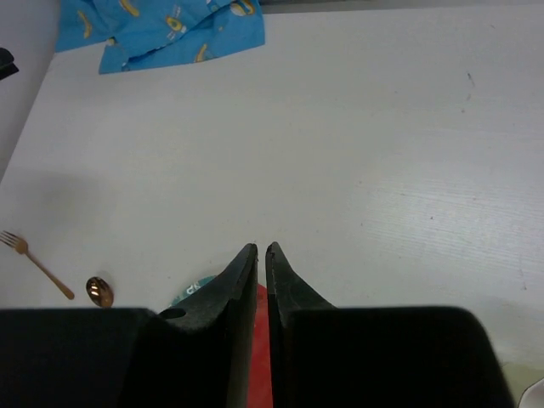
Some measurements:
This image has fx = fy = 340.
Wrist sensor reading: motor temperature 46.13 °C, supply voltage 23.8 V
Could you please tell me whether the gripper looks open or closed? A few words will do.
Almost fully closed
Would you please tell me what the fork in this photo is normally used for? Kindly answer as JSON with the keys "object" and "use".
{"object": "fork", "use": "picking up and eating food"}
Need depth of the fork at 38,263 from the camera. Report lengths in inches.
Estimated at 23.4 inches.
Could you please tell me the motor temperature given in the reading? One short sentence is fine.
The motor temperature is 46.13 °C.
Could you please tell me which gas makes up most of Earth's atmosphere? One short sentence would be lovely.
Nitrogen makes up most of Earth's atmosphere.
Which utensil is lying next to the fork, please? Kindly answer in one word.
Spoon
